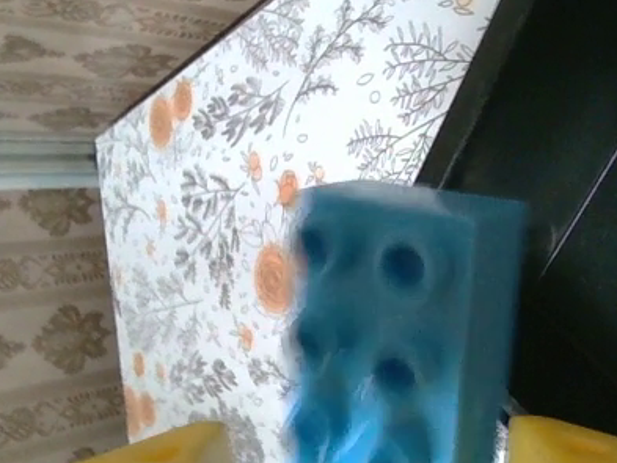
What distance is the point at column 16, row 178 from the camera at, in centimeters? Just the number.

61.5

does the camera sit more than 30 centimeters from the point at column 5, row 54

Yes.

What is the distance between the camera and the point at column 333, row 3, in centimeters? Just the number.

30.1

